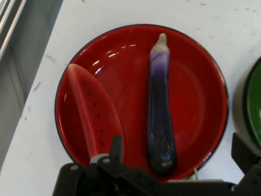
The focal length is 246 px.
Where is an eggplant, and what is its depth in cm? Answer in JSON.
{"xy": [160, 118], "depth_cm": 32.8}
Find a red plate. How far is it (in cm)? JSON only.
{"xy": [195, 93], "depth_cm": 36.7}
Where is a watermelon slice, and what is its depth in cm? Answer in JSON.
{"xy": [92, 118], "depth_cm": 30.6}
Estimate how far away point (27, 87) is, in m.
0.735
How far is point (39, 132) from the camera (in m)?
0.386
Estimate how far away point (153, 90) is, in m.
0.344
